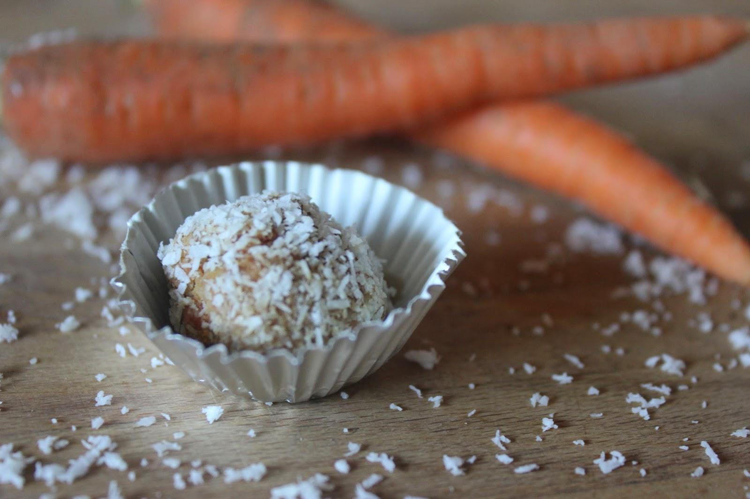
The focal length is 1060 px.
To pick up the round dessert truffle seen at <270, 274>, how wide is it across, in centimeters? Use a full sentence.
The real width of the round dessert truffle seen at <270, 274> is roughly 2.9 centimeters.

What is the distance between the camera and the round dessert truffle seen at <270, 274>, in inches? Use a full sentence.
The distance from the camera to the round dessert truffle seen at <270, 274> is 5.4 inches.

